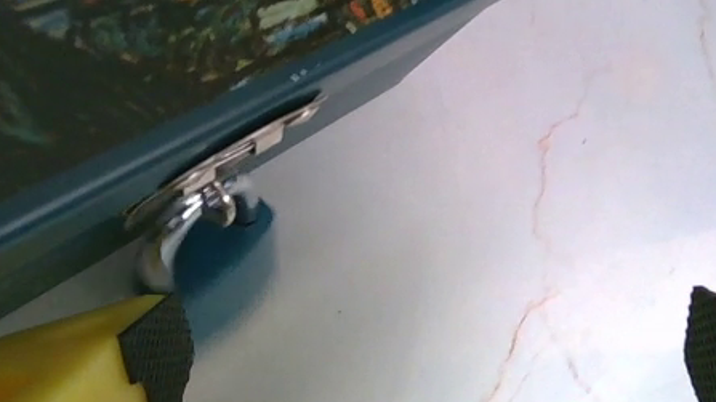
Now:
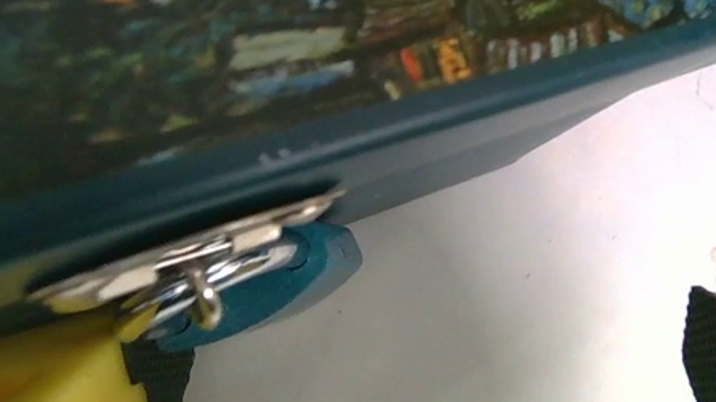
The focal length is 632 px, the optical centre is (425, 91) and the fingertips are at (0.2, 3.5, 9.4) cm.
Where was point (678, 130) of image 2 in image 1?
[514, 56]
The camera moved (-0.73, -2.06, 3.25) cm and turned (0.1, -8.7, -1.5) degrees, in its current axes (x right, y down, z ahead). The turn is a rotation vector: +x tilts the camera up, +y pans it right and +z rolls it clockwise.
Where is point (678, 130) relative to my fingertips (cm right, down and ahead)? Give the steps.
Match in image 1: (514, 56)
Lens distortion: small
With the camera's turn undone = (514, 56) rotated by (-0.1, 8.7, 1.5) degrees = (616, 60)
Parallax in y = 60 - 130 = -70 px
Pixels from centre = 60 - 91 = -31 px
Depth = (focal length * move down - pixels from centre * move ahead) / parallax = (632 * (-2.06) - (-31) * 3.25) / (-70) = (-1301.92 - (-100.75)) / (-70) = -1201.17 / (-70) = 17.2 cm
Right of the camera = (x - centre x) * depth / focal length = (678 - 425) * 17.2 / 632 = 6.9 cm
Down from the camera = (y - centre y) * depth / focal length = (130 - 91) * 17.2 / 632 = 1.1 cm
Offset = (right, down, depth) - fingertips = (6.9, 1.1, 17.2) - (0.2, 3.5, 9.4) = (6.7, -2.4, 7.8) cm
Between the fingers? no
